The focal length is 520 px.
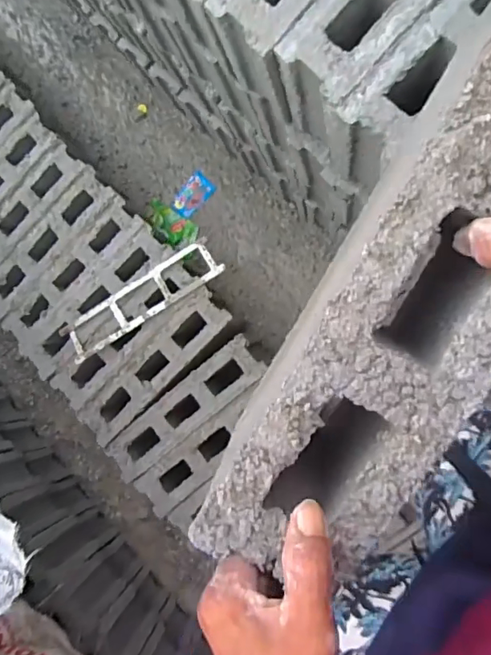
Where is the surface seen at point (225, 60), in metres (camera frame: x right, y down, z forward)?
(-0.028, -0.366, 0.709)

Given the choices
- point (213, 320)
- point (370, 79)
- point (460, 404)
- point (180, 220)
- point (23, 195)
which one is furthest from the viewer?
point (180, 220)

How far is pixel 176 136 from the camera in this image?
143.3 cm

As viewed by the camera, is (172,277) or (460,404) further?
(172,277)

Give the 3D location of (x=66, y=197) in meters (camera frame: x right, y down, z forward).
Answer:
(-0.414, -0.301, 1.192)

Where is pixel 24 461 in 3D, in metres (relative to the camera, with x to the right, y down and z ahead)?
(-0.530, 0.320, 1.238)

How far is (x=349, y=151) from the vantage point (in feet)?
1.992

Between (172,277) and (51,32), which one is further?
(51,32)

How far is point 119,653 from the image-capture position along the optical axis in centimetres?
96.2

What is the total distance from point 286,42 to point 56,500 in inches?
42.35

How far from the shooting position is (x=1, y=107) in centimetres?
122.5

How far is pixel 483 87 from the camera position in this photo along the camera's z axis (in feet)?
0.809

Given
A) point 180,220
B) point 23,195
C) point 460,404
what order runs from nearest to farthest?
point 460,404, point 23,195, point 180,220

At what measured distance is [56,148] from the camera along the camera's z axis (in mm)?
1200

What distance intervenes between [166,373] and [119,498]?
0.489m

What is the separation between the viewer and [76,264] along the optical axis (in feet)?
3.892

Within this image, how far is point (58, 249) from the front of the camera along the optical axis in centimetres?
119.7

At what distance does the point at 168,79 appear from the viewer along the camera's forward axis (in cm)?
120.5

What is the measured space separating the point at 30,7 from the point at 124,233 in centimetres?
92.0

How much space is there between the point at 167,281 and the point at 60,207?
0.318 metres

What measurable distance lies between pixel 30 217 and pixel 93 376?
408mm

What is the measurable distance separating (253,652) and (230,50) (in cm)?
65.1
